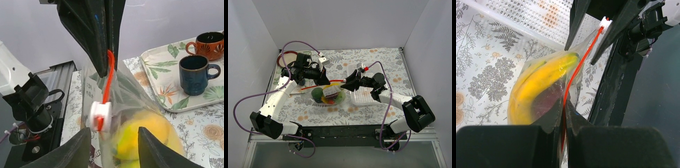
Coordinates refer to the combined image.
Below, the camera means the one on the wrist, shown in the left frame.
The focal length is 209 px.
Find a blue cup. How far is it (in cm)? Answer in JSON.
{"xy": [194, 75], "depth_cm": 45.2}
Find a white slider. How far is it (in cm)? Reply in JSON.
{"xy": [100, 116], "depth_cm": 16.2}
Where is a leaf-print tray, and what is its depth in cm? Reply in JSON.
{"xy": [211, 95], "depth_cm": 48.9}
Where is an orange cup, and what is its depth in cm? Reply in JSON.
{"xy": [205, 44], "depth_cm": 54.8}
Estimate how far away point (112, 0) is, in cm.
16.9
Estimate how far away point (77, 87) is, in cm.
65.6
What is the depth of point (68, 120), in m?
0.550
